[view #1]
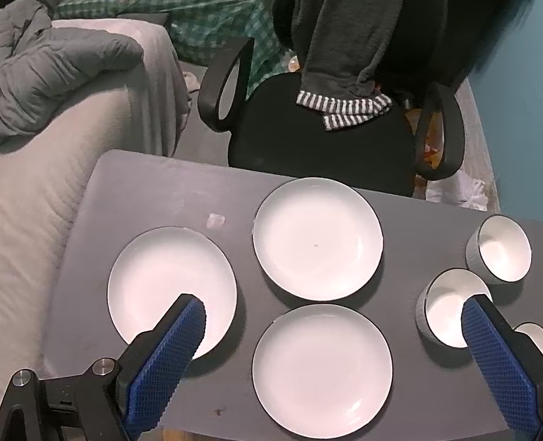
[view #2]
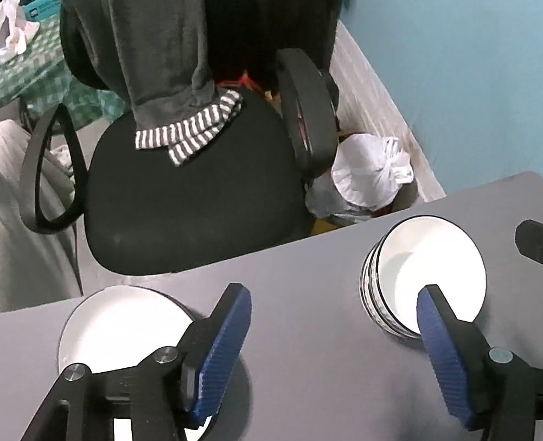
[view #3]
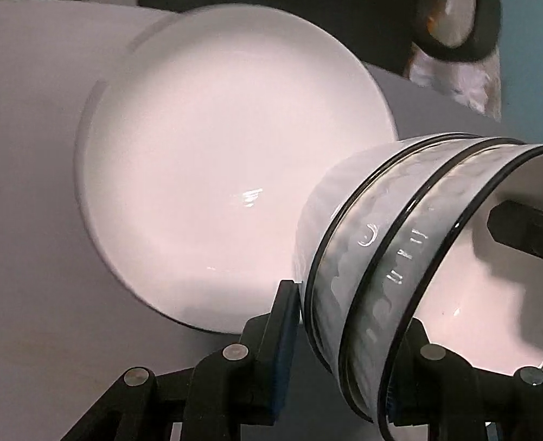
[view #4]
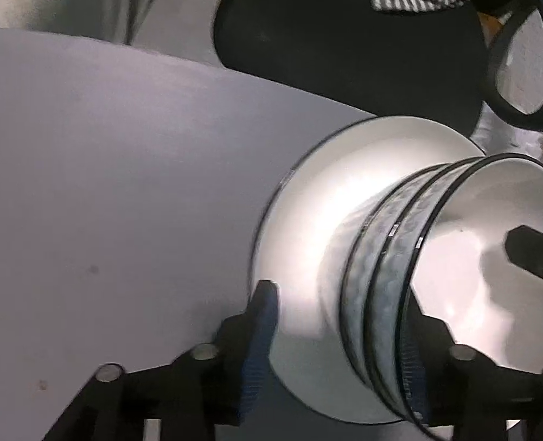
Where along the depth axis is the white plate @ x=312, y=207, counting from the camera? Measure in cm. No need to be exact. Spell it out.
fourteen centimetres
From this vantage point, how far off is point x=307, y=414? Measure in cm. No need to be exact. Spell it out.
nineteen centimetres
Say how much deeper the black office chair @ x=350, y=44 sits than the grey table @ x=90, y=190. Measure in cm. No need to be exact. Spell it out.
twenty-five centimetres
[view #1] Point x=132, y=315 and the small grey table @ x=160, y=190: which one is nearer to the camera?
point x=132, y=315
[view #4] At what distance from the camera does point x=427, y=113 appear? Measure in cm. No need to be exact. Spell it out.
forty-four centimetres
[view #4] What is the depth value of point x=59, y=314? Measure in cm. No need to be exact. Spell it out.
sixteen centimetres
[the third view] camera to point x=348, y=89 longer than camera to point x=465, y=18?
no
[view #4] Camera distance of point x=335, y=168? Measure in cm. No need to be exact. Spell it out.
fourteen centimetres
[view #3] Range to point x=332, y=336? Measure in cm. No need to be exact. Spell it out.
nine centimetres
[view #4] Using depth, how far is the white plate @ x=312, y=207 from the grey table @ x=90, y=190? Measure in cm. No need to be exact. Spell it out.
twelve centimetres
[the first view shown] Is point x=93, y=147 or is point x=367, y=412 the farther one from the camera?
point x=93, y=147
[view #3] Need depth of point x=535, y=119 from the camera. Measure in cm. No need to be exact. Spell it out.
fifty centimetres
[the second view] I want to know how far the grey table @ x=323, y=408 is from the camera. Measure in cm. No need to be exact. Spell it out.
twenty-nine centimetres
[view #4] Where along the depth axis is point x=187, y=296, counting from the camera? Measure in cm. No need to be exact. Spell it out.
eighteen centimetres
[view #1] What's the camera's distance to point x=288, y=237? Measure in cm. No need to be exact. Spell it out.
forty-eight centimetres
